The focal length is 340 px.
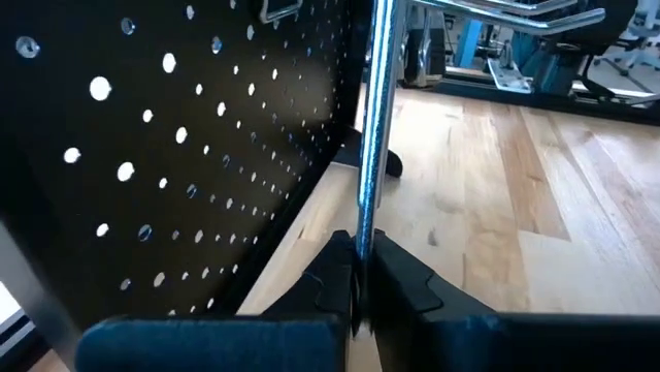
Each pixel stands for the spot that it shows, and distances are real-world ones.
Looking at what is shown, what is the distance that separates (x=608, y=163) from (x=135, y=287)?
0.491 m

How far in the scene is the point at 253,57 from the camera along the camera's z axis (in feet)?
0.496

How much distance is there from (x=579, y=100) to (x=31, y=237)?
0.652 meters

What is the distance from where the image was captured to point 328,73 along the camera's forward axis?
0.272 metres

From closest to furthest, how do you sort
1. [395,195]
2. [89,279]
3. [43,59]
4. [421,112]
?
[43,59], [89,279], [395,195], [421,112]

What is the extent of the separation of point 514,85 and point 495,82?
30 millimetres

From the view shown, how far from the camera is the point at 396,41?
0.218 feet

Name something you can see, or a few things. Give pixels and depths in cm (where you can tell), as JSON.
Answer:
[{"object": "hook", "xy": [284, 10]}, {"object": "wrench", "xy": [373, 145], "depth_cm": 7.7}]

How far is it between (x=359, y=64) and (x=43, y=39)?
0.916 ft

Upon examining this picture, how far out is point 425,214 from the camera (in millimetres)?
303

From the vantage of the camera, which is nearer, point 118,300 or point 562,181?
point 118,300

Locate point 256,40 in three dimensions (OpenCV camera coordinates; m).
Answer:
(-0.034, -0.067, 0.150)

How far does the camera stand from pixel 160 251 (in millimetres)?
124

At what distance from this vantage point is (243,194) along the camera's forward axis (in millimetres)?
181

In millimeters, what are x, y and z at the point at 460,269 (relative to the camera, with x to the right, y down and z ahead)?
(97, 61, 252)

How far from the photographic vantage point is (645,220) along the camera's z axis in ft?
1.017

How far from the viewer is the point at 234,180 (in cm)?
16.6

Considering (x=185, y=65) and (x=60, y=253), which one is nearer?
(x=60, y=253)
